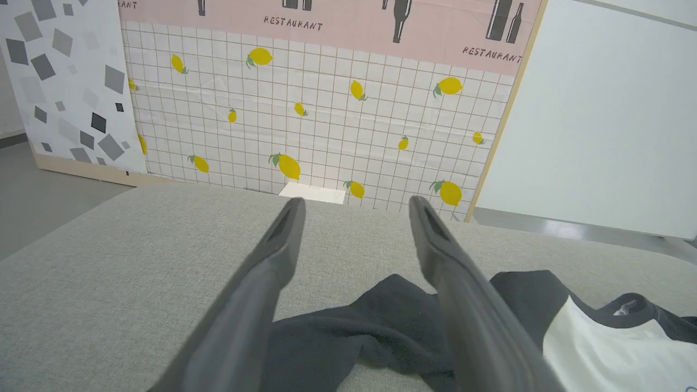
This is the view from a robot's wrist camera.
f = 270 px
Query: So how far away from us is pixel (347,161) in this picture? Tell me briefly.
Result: From the lens, pixel (347,161) is about 94.8 centimeters away.
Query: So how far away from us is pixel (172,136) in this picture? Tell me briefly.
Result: From the lens, pixel (172,136) is about 97.6 centimeters away.
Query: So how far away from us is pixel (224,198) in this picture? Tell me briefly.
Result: From the lens, pixel (224,198) is about 44.6 centimeters away.
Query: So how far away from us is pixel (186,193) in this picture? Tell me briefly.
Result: From the lens, pixel (186,193) is about 45.1 centimeters away.
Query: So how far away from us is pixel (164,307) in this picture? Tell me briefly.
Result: From the lens, pixel (164,307) is about 24.4 centimeters away.
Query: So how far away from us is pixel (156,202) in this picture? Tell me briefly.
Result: From the lens, pixel (156,202) is about 41.4 centimeters away.
